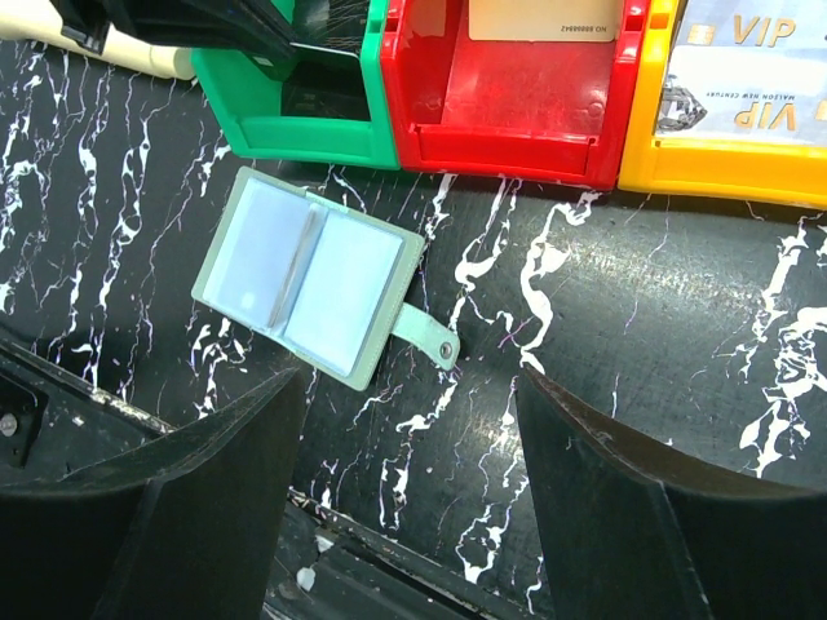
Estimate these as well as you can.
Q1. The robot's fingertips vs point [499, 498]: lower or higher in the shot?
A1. higher

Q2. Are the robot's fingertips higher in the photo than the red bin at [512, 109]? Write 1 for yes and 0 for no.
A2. 0

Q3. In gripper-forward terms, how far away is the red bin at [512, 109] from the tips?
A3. 0.21 metres

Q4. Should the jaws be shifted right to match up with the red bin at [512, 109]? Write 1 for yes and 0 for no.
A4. 1

